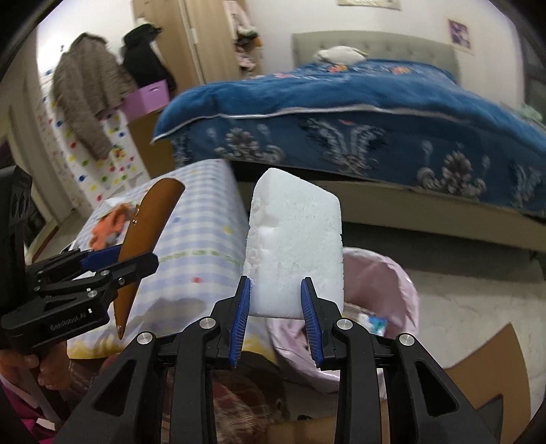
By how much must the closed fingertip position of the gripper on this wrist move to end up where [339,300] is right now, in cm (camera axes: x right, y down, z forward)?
(4.3, 1.0, 0.6)

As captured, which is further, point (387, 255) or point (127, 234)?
point (387, 255)

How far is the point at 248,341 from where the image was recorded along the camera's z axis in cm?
21.7

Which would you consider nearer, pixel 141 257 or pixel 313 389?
pixel 141 257

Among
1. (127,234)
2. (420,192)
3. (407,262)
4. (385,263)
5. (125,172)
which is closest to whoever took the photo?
(127,234)

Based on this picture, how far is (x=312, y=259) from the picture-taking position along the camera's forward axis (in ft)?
0.445

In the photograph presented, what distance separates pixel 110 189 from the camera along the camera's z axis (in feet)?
4.198

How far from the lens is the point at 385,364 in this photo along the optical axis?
63 millimetres

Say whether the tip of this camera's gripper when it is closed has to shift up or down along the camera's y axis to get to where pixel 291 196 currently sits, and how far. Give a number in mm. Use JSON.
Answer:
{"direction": "up", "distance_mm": 61}

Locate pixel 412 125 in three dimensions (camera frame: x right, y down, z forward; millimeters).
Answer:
(306, -240, 354)

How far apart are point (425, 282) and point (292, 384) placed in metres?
0.545

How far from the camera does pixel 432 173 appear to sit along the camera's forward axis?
0.408 meters

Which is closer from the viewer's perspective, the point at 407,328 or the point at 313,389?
the point at 407,328

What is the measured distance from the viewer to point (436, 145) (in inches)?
14.04

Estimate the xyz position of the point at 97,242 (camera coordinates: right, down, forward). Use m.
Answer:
(-0.358, 0.021, 0.309)

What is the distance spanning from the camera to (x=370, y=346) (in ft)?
0.207

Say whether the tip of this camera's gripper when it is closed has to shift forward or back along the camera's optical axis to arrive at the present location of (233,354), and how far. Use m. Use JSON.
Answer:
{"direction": "back", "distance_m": 0.061}

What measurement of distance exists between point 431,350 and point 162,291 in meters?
0.692

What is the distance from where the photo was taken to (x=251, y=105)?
462 mm

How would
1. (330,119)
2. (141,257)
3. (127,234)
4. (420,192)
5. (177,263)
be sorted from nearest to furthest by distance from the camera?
1. (141,257)
2. (127,234)
3. (177,263)
4. (330,119)
5. (420,192)

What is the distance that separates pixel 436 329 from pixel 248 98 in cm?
86.3

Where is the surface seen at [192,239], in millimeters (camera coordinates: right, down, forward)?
(-123, 10, 296)

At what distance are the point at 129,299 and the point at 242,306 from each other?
4.62 inches

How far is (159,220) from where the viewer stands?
15.1 centimetres

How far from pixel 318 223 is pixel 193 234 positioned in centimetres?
22.0

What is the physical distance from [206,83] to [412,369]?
185.7cm

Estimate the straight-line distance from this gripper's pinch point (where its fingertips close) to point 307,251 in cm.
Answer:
3.2
